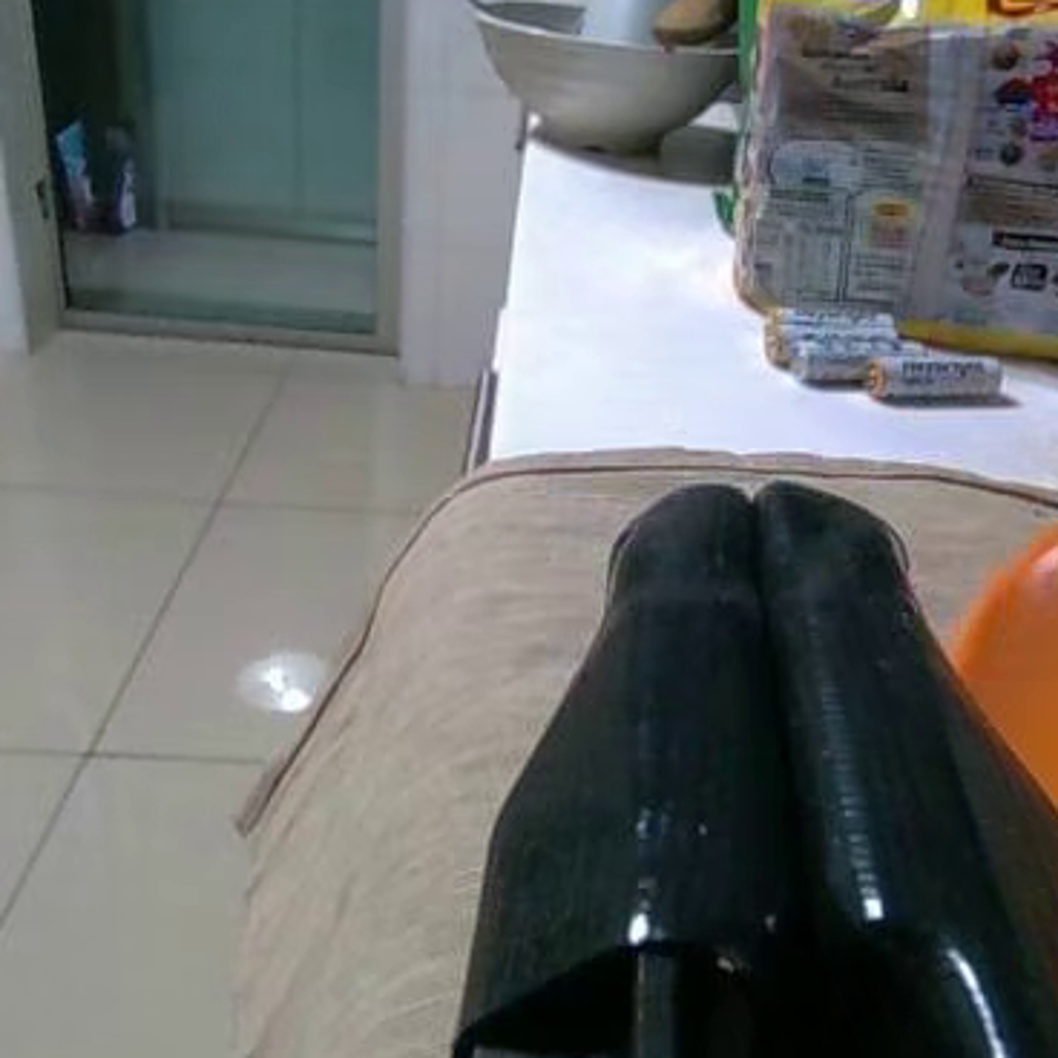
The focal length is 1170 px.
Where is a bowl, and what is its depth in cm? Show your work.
Pixel: (602, 93)
Endpoints: (491, 54), (702, 110)
Apparent size = sqrt((702 - 491)^2 + (110 - 54)^2) = 218 px
Actual size: about 11.9 cm
Distance from the camera = focal length * actual size / apparent size = 1170 * 11.9 / 218 = 63.9 cm
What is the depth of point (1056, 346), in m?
0.433
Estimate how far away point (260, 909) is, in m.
0.239
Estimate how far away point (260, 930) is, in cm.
23.2
